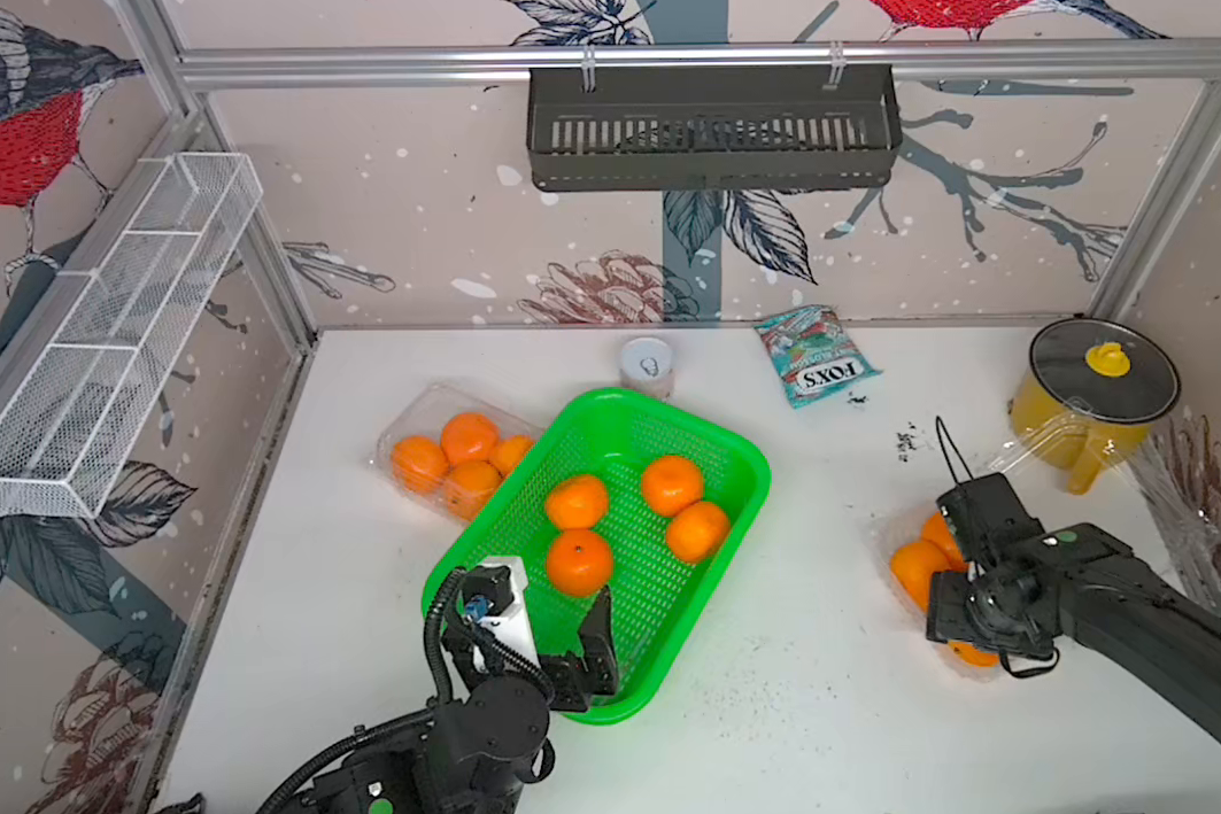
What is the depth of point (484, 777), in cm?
54.0
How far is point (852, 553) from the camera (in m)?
0.990
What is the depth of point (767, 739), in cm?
85.2
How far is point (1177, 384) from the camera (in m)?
1.000
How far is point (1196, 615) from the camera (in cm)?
54.0
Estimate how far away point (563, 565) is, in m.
0.919
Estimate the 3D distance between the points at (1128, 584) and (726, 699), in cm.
44.0
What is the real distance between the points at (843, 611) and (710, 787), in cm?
24.5
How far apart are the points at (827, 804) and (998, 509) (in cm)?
34.7
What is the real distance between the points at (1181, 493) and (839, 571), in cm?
48.9
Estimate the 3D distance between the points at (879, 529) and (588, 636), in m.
0.422
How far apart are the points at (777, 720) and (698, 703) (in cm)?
8.3
